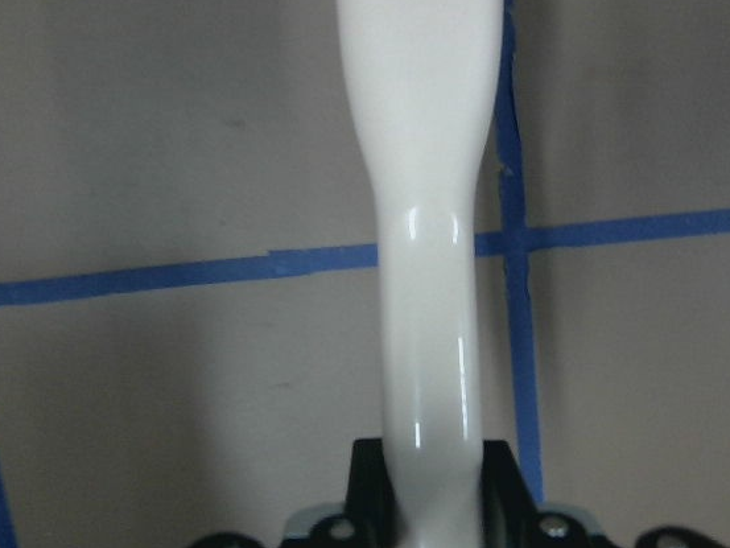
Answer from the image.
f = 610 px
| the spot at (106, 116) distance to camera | 24.6 centimetres. |
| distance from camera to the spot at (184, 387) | 26.9 centimetres. |
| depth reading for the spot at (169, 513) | 28.1 centimetres. |
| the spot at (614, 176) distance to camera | 24.5 centimetres. |
